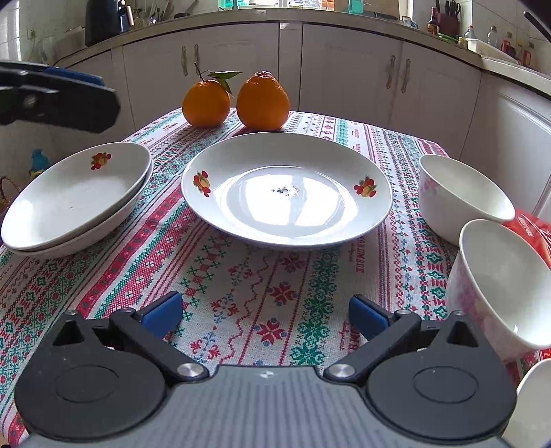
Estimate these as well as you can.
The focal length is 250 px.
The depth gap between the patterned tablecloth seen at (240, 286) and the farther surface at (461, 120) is 23.7 inches.
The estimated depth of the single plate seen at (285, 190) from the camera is 9.7 inches.
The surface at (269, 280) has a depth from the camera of 6.7 inches.
